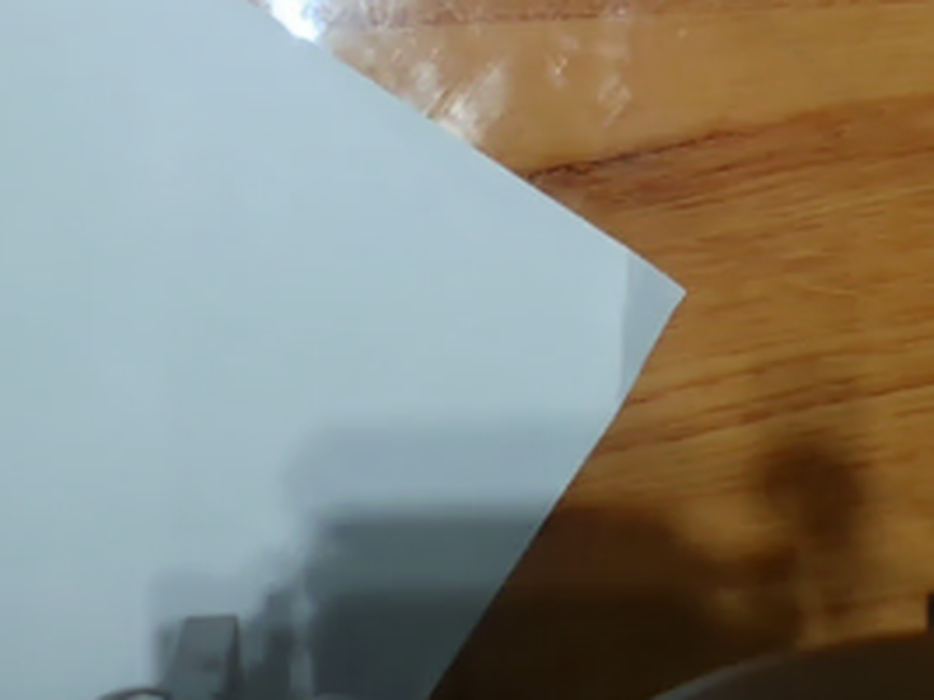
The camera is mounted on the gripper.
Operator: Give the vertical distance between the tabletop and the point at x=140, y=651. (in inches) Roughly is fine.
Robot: It's 0 in up.
